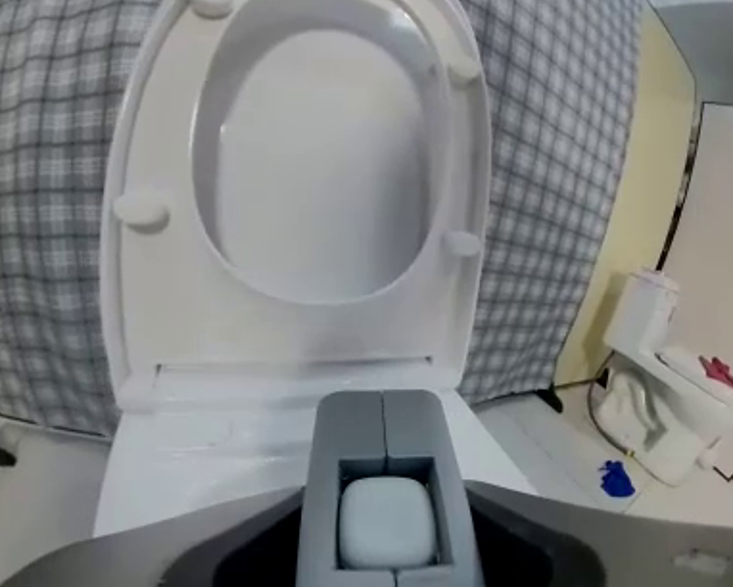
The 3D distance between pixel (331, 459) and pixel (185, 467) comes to 182 millimeters.
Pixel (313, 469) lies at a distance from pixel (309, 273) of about 234 millimeters.
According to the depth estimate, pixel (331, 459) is 86 millimeters from the camera.
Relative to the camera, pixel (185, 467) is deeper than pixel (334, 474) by 101 millimeters.
